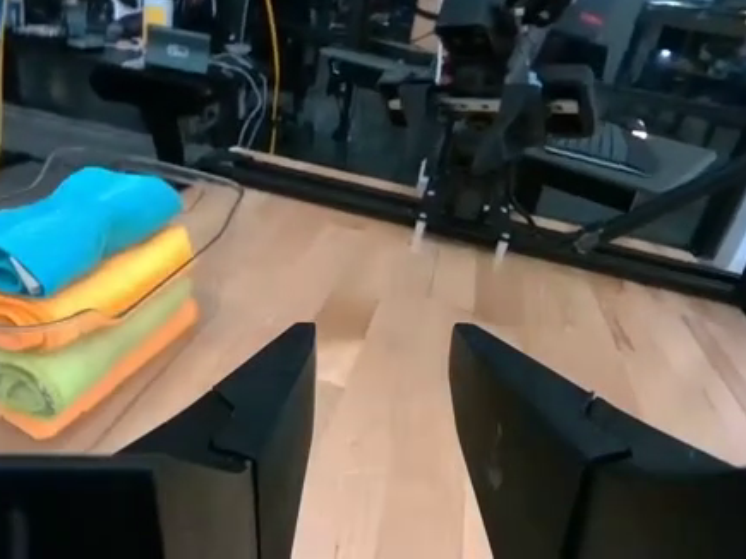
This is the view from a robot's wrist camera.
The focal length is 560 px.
For a straight-on approach to the cloth at x=43, y=427, what lateral and vertical repositioning does the gripper need first, in millimeters? Format: JSON Count right and up as positive. Answer: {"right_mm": -178, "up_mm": -144}
How much further along its pointing direction must the tool tip go to reach the level of the orange towel at x=54, y=319, in millimeters? Format: JSON Answer: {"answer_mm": 177}
Find the left/right offset of the teal towel at x=24, y=249 relative to the tips of the gripper. Report lengths in millimeters. Format: JSON Positive means right. Answer: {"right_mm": -175}
How far past the fingertips, in the pointing direction, is the teal towel at x=24, y=249, in millimeters? Format: JSON Answer: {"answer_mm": 179}
How far ahead of the fingertips, along the approach axis, is the cloth at x=43, y=427, in millimeters? Format: JSON Answer: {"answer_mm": 166}
Need to know: does aligning with the orange towel at x=54, y=319 require a leftward move of the jaws? Format: JSON Answer: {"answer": true}
